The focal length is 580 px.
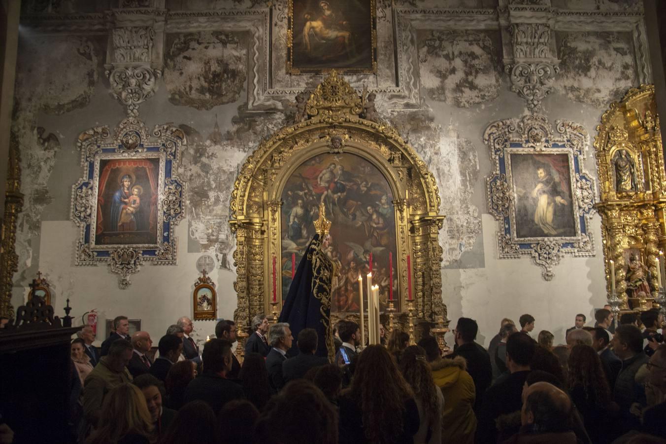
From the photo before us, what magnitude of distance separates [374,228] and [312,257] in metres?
6.61

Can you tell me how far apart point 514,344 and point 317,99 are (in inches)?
375

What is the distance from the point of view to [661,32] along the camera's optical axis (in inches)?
218

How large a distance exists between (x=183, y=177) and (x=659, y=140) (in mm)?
10875

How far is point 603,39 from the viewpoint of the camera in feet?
46.3

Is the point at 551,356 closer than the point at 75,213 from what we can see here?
Yes

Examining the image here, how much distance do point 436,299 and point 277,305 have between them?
338 centimetres

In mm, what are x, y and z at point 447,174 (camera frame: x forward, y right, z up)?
(13328, 2611, 1084)

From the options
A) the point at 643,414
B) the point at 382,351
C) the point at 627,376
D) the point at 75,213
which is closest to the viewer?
the point at 643,414

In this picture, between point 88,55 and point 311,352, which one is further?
point 88,55

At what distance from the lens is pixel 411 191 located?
13039 millimetres

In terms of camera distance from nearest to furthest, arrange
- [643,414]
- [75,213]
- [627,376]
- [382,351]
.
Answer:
1. [643,414]
2. [382,351]
3. [627,376]
4. [75,213]

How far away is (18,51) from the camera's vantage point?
13.7 m

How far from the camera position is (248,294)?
1256 cm

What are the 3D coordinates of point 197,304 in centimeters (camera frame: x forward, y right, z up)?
(1263, -293, -178)

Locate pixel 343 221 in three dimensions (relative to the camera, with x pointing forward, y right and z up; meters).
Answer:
(12.94, 0.22, 0.01)

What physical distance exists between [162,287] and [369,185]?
16.7 feet

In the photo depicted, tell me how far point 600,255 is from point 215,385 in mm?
11013

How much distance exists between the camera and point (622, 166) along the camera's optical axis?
13.4m

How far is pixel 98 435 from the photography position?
3.39m

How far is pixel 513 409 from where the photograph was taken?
416 cm

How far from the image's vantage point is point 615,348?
510 cm
